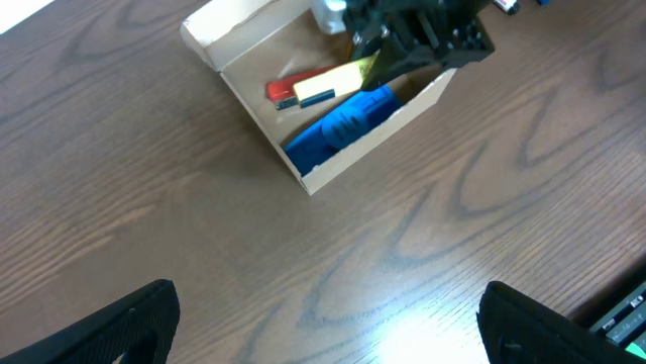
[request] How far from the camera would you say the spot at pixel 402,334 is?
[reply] 35.1 centimetres
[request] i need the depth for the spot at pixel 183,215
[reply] 39.0 centimetres
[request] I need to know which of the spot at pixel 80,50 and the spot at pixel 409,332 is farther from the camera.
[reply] the spot at pixel 80,50
